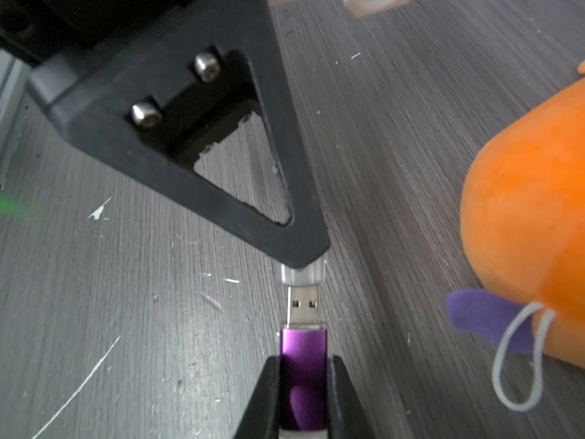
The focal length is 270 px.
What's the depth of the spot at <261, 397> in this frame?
3.1 in

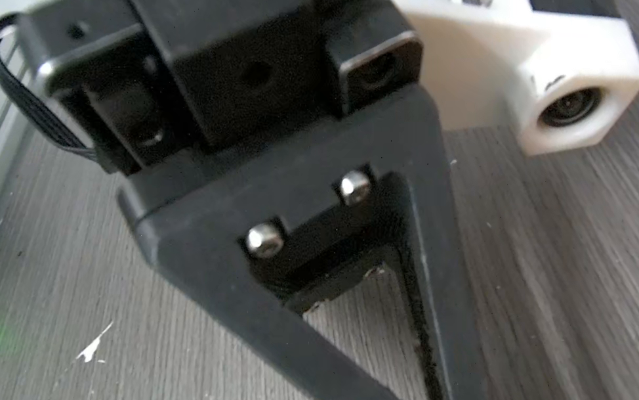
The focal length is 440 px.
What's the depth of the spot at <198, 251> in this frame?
3.5 in

